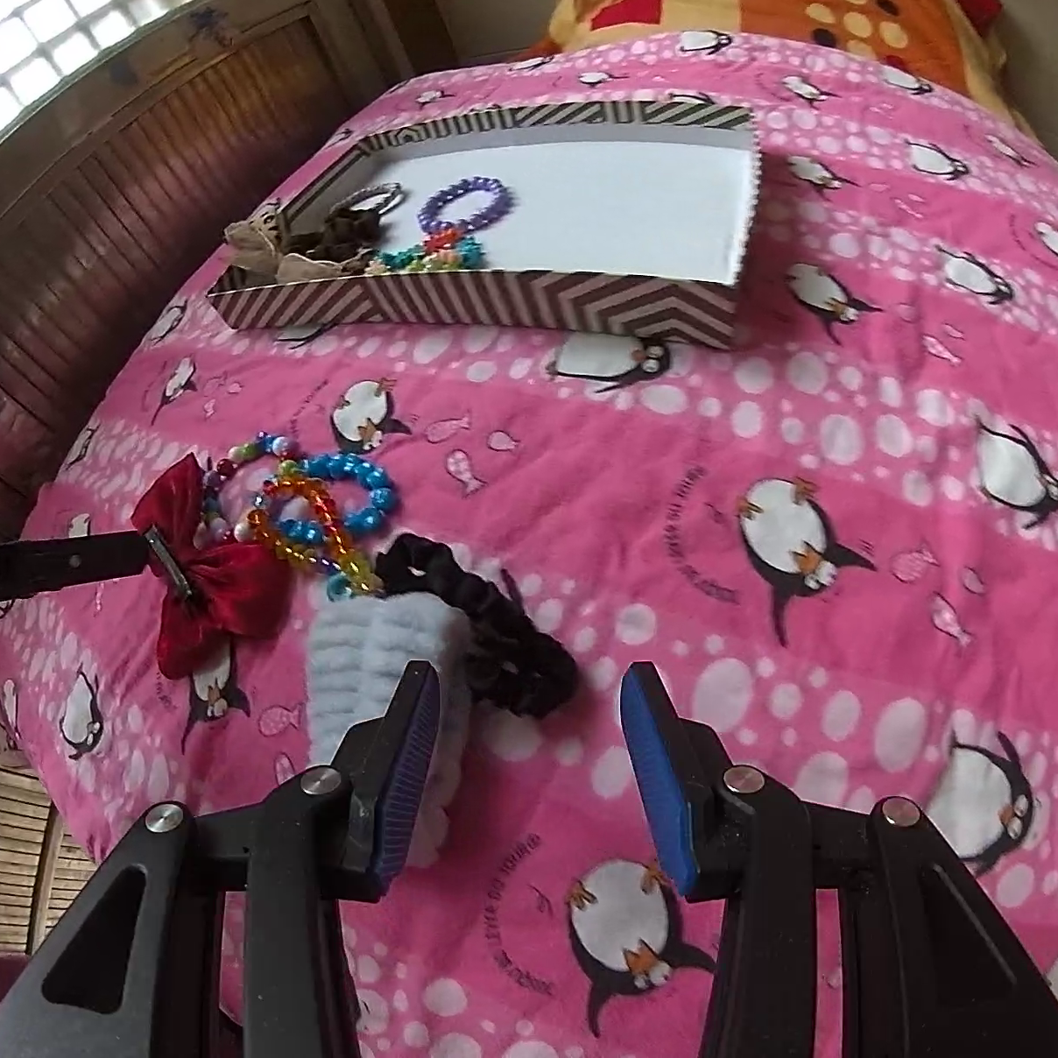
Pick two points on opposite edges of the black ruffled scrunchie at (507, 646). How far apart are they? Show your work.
Real size ≈ 7.3 cm
Edge pixels: (389, 548), (557, 709)
Apparent size = sqrt((557 - 389)^2 + (709 - 548)^2) = 233 px
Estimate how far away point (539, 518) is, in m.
0.198
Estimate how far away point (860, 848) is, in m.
0.061
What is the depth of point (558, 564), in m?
0.188
